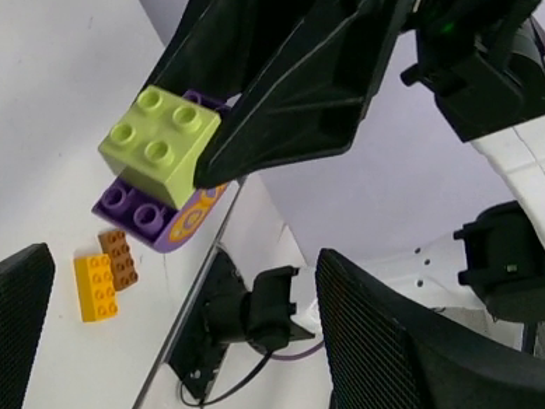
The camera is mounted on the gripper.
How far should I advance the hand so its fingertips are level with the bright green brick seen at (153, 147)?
Looks like 4.3 centimeters.
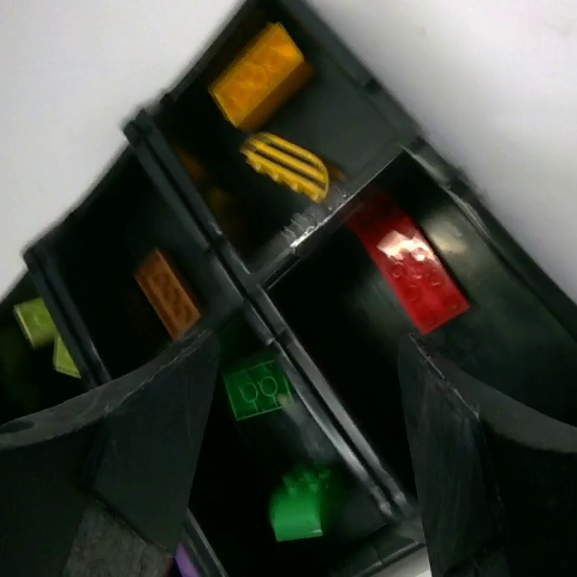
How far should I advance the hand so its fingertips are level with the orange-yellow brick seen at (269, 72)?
Looks like 23.6 centimeters.
